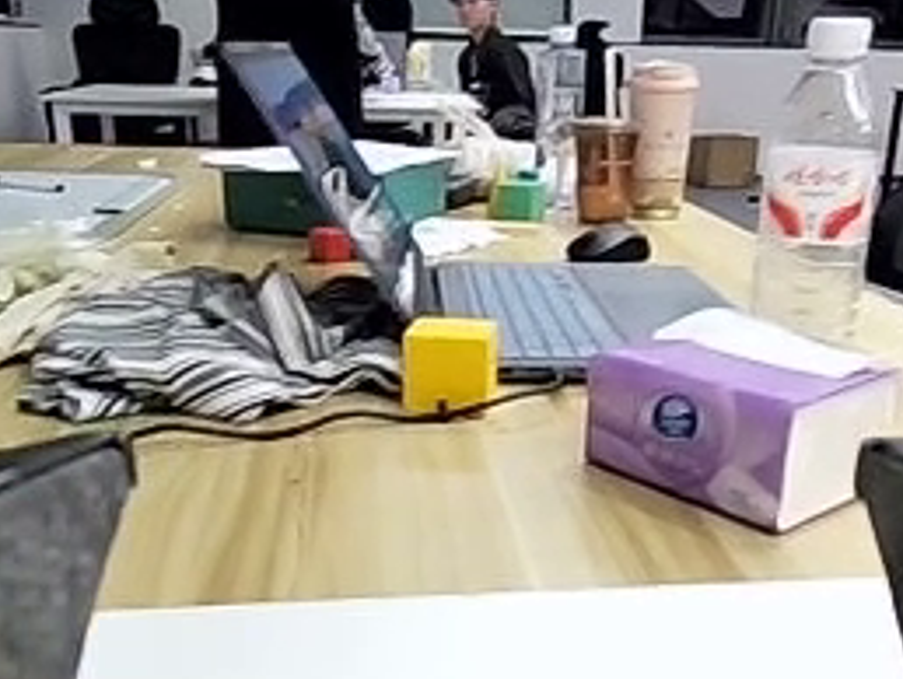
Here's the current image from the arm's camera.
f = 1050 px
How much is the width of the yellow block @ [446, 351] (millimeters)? 50 millimeters
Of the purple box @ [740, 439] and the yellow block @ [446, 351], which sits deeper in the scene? the yellow block
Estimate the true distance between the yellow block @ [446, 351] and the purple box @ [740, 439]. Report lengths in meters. 0.178 meters
